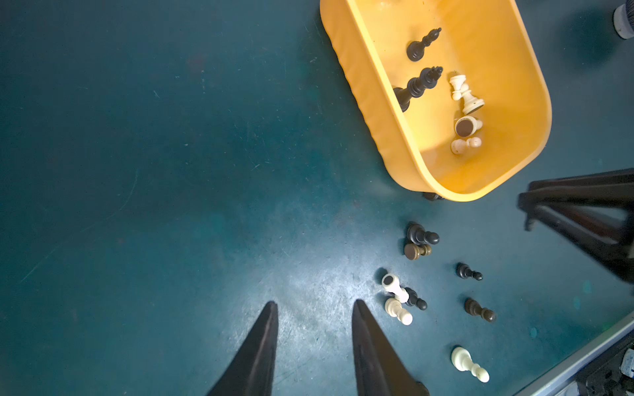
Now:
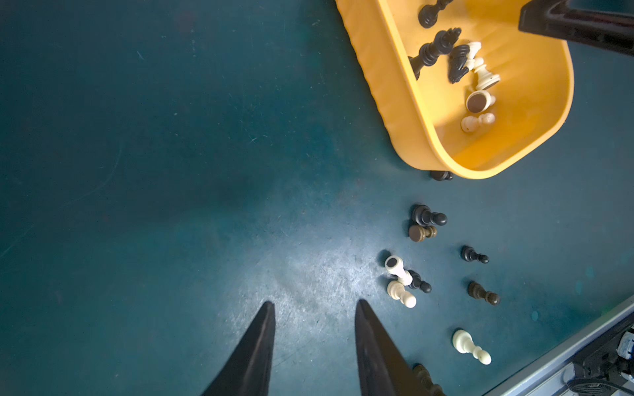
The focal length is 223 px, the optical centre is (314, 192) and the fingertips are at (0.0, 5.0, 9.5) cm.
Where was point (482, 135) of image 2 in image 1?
[470, 157]
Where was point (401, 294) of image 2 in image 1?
[398, 311]
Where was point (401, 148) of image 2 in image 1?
[393, 171]
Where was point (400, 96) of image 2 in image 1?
[390, 127]
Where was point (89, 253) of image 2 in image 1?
[104, 274]
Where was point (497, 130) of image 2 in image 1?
[484, 153]
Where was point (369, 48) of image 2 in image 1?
[361, 82]
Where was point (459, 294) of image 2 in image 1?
[456, 310]
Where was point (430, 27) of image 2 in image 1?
[418, 60]
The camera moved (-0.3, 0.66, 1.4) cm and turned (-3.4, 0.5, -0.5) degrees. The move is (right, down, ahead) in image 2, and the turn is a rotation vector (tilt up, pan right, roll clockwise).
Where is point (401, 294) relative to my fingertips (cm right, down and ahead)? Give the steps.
Same point in image 1: (398, 311)
Lens distortion: small
Without the rotation = (398, 311) rotated by (3.4, -0.5, 0.5) degrees = (392, 295)
Disparity in x = 392 - 401 = -9 px, too small to triangulate
Depth by eye: about 20.5 cm
Right of the camera: about 8.1 cm
Down from the camera: about 8.8 cm
Offset = (right, down, depth) - fingertips = (8.1, 8.8, 20.5) - (0.0, 5.0, 9.5) = (8.1, 3.8, 11.0) cm
Would closing now pinch that exact spot? no
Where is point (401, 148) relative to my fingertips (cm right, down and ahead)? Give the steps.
Same point in image 1: (393, 171)
Lens distortion: small
Without the rotation = (393, 171) rotated by (3.4, -0.5, 0.5) degrees = (392, 158)
Disparity in y = 158 - 148 = 10 px
Pixels from centre = 158 - 192 = -34 px
Depth = (focal length * move down - pixels from centre * move ahead) / disparity = (223 * 0.66 - (-34) * 1.4) / 10 = (147.18 - (-47.6)) / 10 = 194.78 / 10 = 19.5 cm
Right of the camera: about 7.6 cm
Down from the camera: about -3.6 cm
Offset = (right, down, depth) - fingertips = (7.6, -3.6, 19.5) - (0.0, 5.0, 9.5) = (7.6, -8.6, 10.0) cm
Would closing now pinch that exact spot? no
